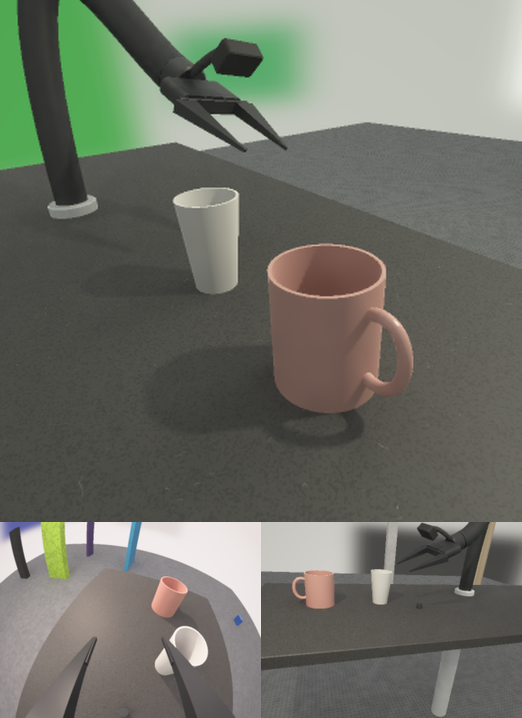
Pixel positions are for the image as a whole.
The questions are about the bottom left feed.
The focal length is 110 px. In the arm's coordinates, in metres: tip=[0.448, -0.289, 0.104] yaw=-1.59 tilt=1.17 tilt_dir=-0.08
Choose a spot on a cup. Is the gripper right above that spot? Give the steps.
Cup: pixel (186, 646)
Going straight down, the gripper lands at: (119, 670)
Offset right in the picture: about 0.133 m
Offset up in the picture: about 0.029 m
Picture right, in the arm's axes = (cos(yaw), sin(yaw)) = (cos(-1.59), sin(-1.59)) = (-0.019, -1.000)
Picture up, in the arm's axes = (-sin(yaw), cos(yaw)) = (1.000, -0.019)
Move = offset right * picture right + offset up * picture up = 0.133 * (-0.019, -1.000) + 0.029 * (1.000, -0.019) = (0.026, -0.134) m
Target = tip + move = (0.448, -0.289) + (0.026, -0.134) = (0.474, -0.423) m
Distance to move = sqrt(0.026^2 + (-0.134)^2) = 0.136 m
Lined up (within 0.02 m)? 0.136 >= 0.02, so no
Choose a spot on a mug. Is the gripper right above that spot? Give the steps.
Mug: pixel (168, 596)
Going straight down, the gripper lands at: (119, 670)
Offset right in the picture: about 0.122 m
Offset up in the picture: about 0.178 m
Picture right, in the arm's axes = (cos(yaw), sin(yaw)) = (cos(-1.59), sin(-1.59)) = (-0.019, -1.000)
Picture up, in the arm's axes = (-sin(yaw), cos(yaw)) = (1.000, -0.019)
Move = offset right * picture right + offset up * picture up = 0.122 * (-0.019, -1.000) + 0.178 * (1.000, -0.019) = (0.176, -0.125) m
Target = tip + move = (0.448, -0.289) + (0.176, -0.125) = (0.624, -0.414) m
Distance to move = sqrt(0.176^2 + (-0.125)^2) = 0.216 m
Lined up (within 0.02 m)? 0.216 >= 0.02, so no
